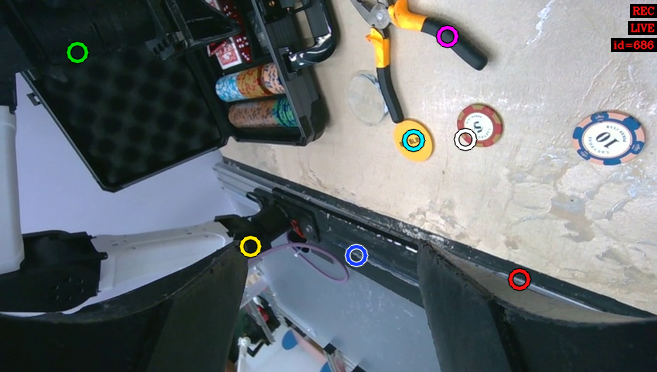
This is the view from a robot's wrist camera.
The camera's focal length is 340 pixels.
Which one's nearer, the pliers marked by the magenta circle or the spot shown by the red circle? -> the pliers marked by the magenta circle
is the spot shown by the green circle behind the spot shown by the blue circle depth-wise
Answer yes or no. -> no
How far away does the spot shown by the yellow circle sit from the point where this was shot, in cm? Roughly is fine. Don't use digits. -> fifty-nine centimetres
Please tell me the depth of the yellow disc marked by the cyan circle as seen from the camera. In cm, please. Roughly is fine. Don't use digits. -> thirty-six centimetres
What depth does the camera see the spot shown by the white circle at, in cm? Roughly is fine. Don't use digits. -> thirty-one centimetres
